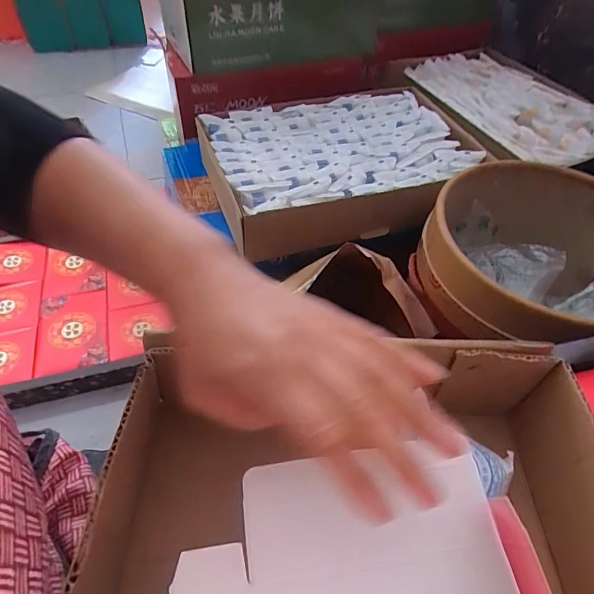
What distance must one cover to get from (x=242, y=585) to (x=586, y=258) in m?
0.78

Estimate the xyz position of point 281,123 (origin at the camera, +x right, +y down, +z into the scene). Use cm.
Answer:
(-2.9, -32.7, 78.4)

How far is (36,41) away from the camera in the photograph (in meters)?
2.24

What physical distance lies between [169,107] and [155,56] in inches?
20.75

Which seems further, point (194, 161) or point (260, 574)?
point (194, 161)

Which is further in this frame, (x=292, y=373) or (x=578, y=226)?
(x=578, y=226)

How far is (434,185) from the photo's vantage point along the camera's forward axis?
67.1cm

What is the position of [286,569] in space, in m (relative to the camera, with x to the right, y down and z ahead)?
(-0.005, 0.137, 0.210)

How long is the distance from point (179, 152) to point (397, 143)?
428mm

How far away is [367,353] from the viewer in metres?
0.19

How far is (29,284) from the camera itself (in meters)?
0.92

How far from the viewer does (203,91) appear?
84.8 centimetres

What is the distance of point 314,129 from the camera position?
2.529ft

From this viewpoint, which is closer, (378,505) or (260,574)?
(378,505)

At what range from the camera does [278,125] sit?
781 millimetres

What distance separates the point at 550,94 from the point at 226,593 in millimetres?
1164

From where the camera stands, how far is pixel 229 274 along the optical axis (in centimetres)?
21.7

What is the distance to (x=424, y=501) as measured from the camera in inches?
6.86

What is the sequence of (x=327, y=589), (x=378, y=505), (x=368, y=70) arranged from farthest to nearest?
1. (x=368, y=70)
2. (x=327, y=589)
3. (x=378, y=505)

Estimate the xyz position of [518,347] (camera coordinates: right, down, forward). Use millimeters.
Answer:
(158, 36, 297)

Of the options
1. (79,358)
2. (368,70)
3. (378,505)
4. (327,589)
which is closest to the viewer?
(378,505)

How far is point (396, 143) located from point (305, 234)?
27.1 centimetres

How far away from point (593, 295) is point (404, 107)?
503mm
